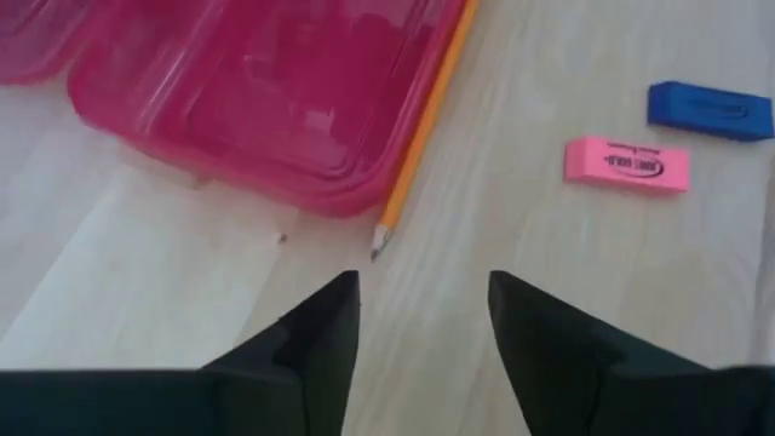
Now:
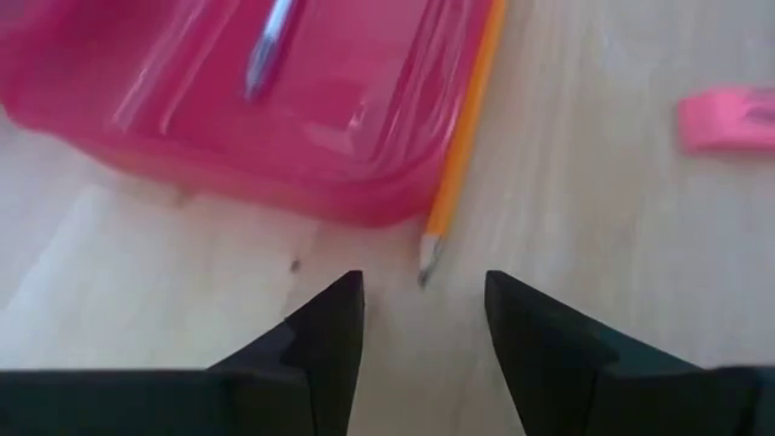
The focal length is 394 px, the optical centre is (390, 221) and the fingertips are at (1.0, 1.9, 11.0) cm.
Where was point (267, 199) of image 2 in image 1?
[263, 188]
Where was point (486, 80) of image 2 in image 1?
[434, 110]
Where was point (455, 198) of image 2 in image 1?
[402, 199]
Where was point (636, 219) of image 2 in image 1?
[523, 226]
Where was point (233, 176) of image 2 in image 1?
[239, 171]
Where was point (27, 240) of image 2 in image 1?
[68, 212]
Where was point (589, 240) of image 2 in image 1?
[489, 238]
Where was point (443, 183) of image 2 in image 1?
[396, 185]
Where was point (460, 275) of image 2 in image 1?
[401, 255]
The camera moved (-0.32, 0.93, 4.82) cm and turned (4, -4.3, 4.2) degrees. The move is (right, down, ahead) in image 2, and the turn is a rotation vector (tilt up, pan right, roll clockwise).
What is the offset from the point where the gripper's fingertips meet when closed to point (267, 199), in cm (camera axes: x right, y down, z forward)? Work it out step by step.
Same point in image 1: (263, 188)
Lens distortion: small
Corrected for the turn = (263, 188) rotated by (-4, 4.3, -4.2) degrees = (294, 224)
Shift in x = 294 − 267 = 27 px
Pixels from centre = 294 − 390 = -96 px
Depth = (focal length × move right − pixels from centre × move ahead) / shift = (394 × (-0.32) − (-96) × 4.82) / 27 = (-126.08 − (-462.72)) / 27 = 336.64 / 27 = 12.5 cm
Right of the camera = (x − centre x) × depth / focal length = (267 − 390) × 12.5 / 394 = -3.9 cm
Down from the camera = (y − centre y) × depth / focal length = (199 − 221) × 12.5 / 394 = -0.7 cm
Offset = (right, down, depth) − fingertips = (-3.9, -0.7, 12.5) − (1.0, 1.9, 11.0) = (-4.9, -2.6, 1.5) cm
Would closing now pinch that exact spot? no
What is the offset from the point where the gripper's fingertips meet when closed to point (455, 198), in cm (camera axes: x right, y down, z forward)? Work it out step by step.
Same point in image 1: (402, 199)
Lens distortion: small
Corrected for the turn = (402, 199) rotated by (-4, 4.3, -4.2) degrees = (431, 225)
Shift in y = 225 − 198 = 27 px
Pixels from centre = 225 − 221 = 4 px
Depth = (focal length × move down − pixels from centre × move ahead) / shift = (394 × 0.93 − 4 × 4.82) / 27 = (366.42 − 19.28) / 27 = 347.14 / 27 = 12.9 cm
Right of the camera = (x − centre x) × depth / focal length = (455 − 390) × 12.9 / 394 = 2.1 cm
Down from the camera = (y − centre y) × depth / focal length = (198 − 221) × 12.9 / 394 = -0.8 cm
Offset = (right, down, depth) − fingertips = (2.1, -0.8, 12.9) − (1.0, 1.9, 11.0) = (1.1, -2.7, 1.9) cm
Would closing now pinch that exact spot? no
